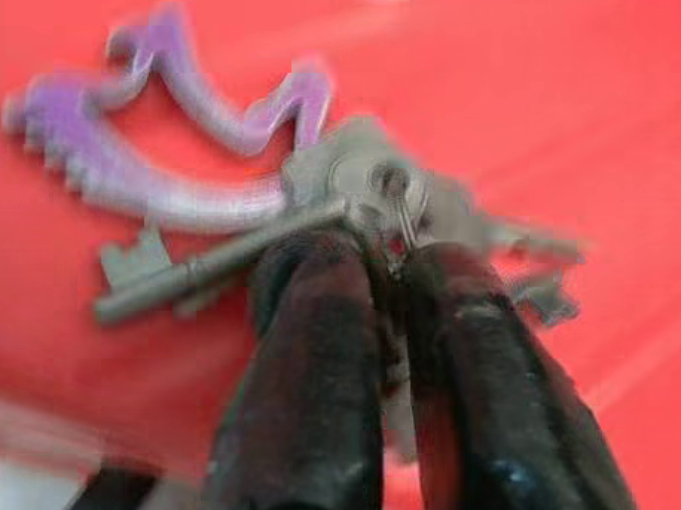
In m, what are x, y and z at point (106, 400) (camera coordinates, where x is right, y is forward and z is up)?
(-0.040, 0.103, -0.025)

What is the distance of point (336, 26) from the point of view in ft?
0.459

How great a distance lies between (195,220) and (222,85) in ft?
0.107

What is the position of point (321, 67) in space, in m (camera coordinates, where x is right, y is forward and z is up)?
(-0.004, 0.133, 0.042)

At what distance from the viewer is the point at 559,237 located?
14.8 cm

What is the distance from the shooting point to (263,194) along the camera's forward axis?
115 millimetres

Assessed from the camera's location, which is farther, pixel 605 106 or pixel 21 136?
pixel 605 106

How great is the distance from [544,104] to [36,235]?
0.128m

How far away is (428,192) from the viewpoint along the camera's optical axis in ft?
0.414

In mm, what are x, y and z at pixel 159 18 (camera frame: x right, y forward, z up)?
(-36, 118, 48)

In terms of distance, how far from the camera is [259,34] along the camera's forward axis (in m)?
0.128

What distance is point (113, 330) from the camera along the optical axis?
0.345 feet

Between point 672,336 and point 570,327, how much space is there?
0.108 feet

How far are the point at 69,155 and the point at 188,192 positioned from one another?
2.2 cm

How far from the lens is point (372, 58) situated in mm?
141

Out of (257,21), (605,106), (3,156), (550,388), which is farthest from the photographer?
(605,106)

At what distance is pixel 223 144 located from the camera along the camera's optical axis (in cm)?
12.4

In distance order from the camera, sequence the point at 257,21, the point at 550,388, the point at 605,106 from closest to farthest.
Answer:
the point at 550,388, the point at 257,21, the point at 605,106

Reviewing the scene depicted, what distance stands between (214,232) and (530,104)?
0.094m

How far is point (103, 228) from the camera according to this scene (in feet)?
0.356

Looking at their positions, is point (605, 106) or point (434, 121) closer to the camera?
point (434, 121)

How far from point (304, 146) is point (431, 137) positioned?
0.033m
